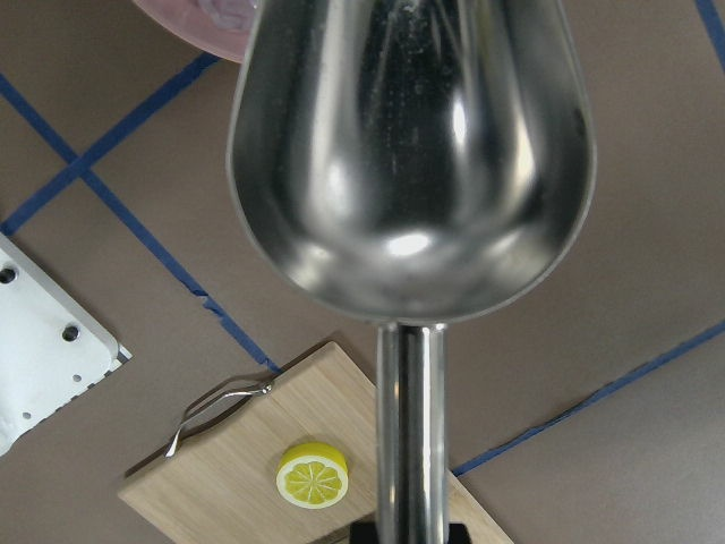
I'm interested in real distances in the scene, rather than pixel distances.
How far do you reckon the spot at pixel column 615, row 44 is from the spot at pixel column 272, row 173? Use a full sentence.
Going straight from the spot at pixel column 615, row 44 to the spot at pixel column 272, row 173 covers 32.4 centimeters.
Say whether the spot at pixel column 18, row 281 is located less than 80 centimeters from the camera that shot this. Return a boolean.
True
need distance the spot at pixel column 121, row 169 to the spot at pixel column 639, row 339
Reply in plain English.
Straight-line distance, the spot at pixel column 121, row 169 to the spot at pixel column 639, row 339: 41.8 centimeters.
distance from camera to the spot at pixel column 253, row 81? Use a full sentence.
From the viewpoint of this photo, the spot at pixel column 253, row 81 is 10.7 centimeters away.
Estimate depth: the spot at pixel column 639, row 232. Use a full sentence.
The spot at pixel column 639, row 232 sits 39.2 centimeters from the camera.
